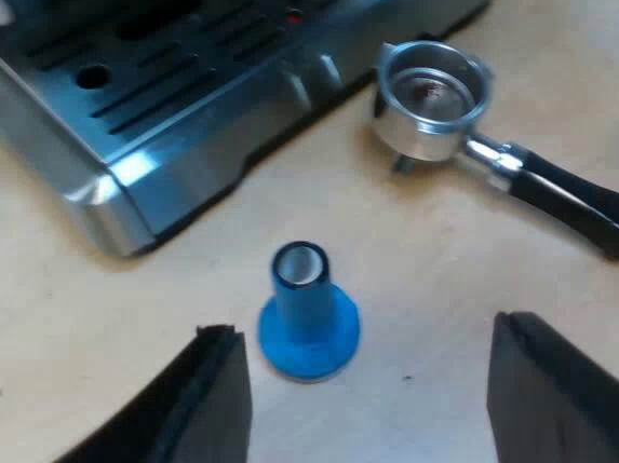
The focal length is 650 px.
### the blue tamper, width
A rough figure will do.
5 cm.

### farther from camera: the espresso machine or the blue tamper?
The espresso machine.

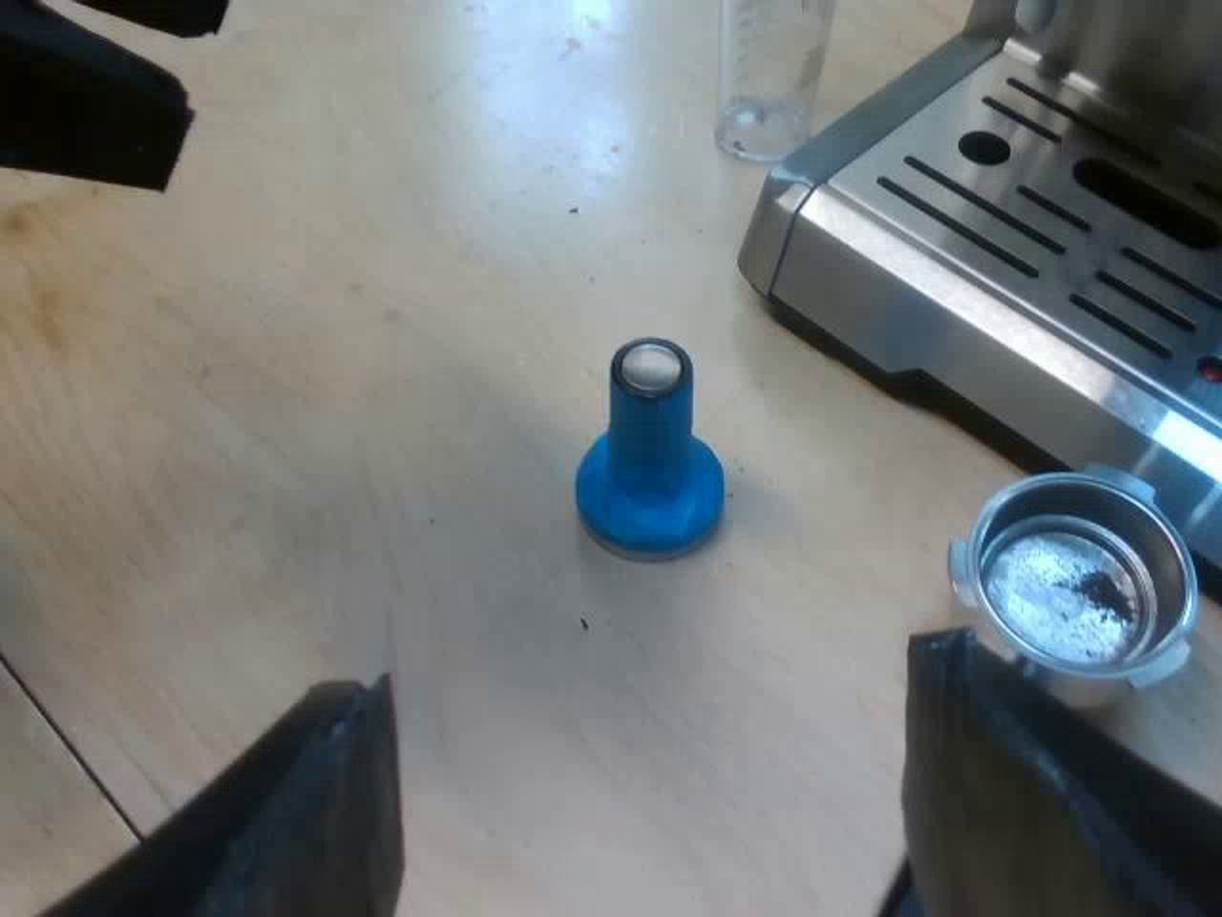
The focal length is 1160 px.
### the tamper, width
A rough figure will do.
4 cm.

